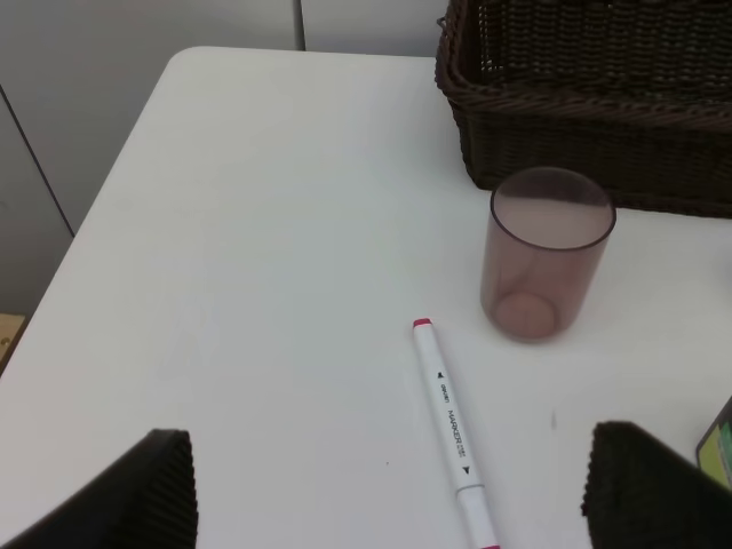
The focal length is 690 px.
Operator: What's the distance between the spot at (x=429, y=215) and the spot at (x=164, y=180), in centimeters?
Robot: Approx. 19.4 centimeters
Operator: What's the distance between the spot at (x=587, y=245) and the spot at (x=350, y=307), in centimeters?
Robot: Approx. 15.2 centimeters
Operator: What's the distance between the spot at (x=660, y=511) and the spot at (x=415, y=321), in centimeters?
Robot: Approx. 32.0 centimeters
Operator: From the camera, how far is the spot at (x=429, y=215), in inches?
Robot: Approx. 18.8 inches
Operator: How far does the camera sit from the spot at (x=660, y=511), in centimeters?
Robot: Approx. 8.8 centimeters
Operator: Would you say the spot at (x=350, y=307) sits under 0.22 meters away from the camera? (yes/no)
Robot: No
